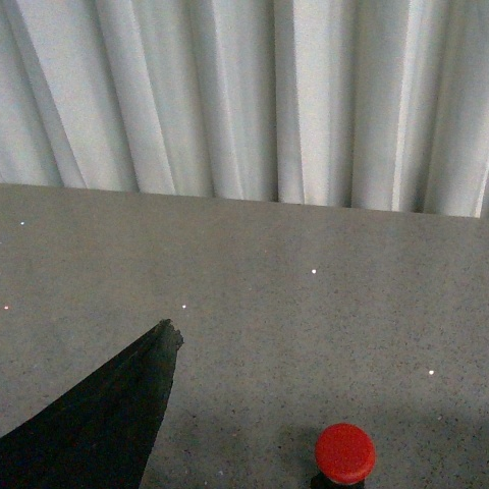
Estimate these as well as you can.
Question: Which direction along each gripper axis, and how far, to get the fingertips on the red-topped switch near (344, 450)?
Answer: Right 1.6 cm, then down 14.4 cm, then forward 6.5 cm.

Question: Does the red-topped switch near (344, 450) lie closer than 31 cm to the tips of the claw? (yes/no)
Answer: Yes.

